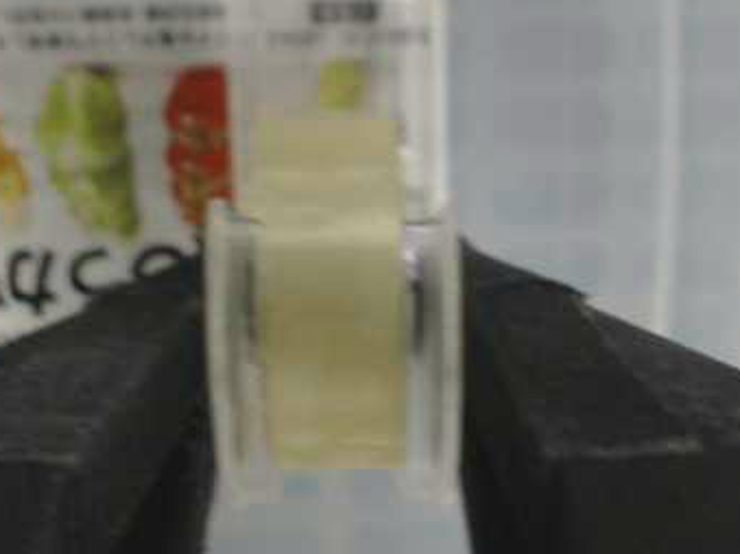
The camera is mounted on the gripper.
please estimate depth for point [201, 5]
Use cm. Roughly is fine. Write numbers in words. eighteen centimetres
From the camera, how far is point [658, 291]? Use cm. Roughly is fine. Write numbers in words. twenty centimetres
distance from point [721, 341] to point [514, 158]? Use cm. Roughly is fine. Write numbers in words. four centimetres
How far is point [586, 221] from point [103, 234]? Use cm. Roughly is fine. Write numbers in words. seven centimetres
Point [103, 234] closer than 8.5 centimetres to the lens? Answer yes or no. no
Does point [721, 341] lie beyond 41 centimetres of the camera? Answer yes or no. no
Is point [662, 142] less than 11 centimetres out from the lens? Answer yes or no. no
